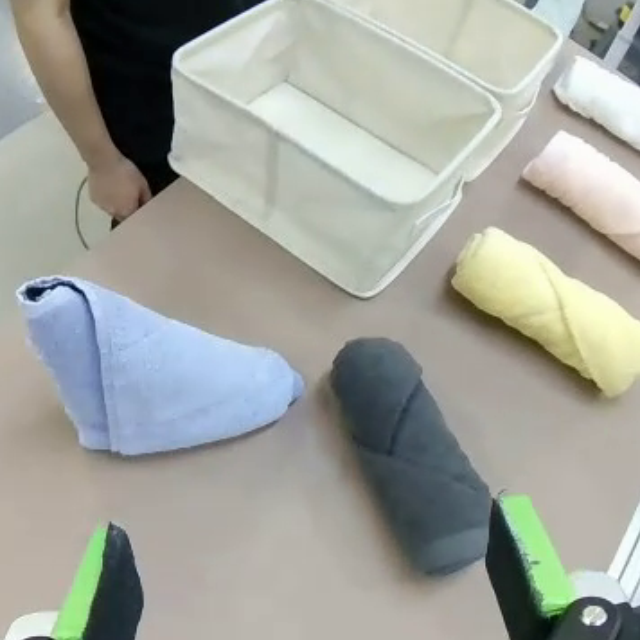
which is nearer, the light blue cone or the pink roll at (604, 200)
A: the light blue cone
B: the pink roll

A

Need to know the nearer one: the dark grey roll at (410, 452) or the white roll at (621, 105).
A: the white roll
B: the dark grey roll

B

Determine whether the dark grey roll at (410, 452) is wider than 100 mm.
A: No
B: Yes

A

So how far is the white roll at (621, 105) from the pink roll at (604, 200)?
A: 54 mm
B: 225 mm
C: 111 mm
D: 459 mm

B

How far does the camera sit from the yellow roll at (560, 308)?
A: 584 mm
B: 1032 mm

A

